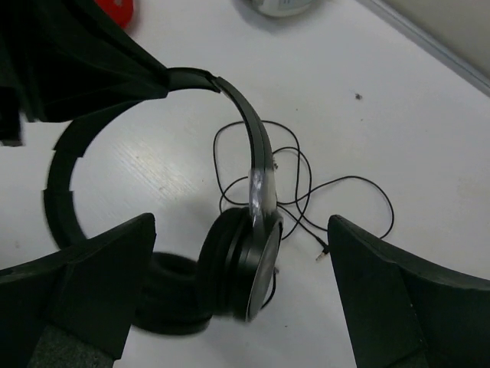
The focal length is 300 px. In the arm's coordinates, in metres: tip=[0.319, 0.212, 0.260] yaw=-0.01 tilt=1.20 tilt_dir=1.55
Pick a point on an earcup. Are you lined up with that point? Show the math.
Earcup: pixel (167, 310)
Going straight down, the gripper lands at: (240, 226)
Offset right in the picture ≈ -0.045 m
Offset up in the picture ≈ -0.045 m
Picture right, in the arm's axes = (cos(yaw), sin(yaw)) = (cos(-0.01), sin(-0.01)) = (1.000, -0.010)
Picture up, in the arm's axes = (-sin(yaw), cos(yaw)) = (0.010, 1.000)
Move = offset right * picture right + offset up * picture up = -0.045 * (1.000, -0.010) + (-0.045) * (0.010, 1.000) = (-0.045, -0.045) m
Goal = tip + move = (0.319, 0.212) + (-0.045, -0.045) = (0.274, 0.167) m
Length of the move = sqrt((-0.045)^2 + (-0.045)^2) = 0.064 m
Lined up (within 0.02 m)? 0.064 >= 0.02, so no
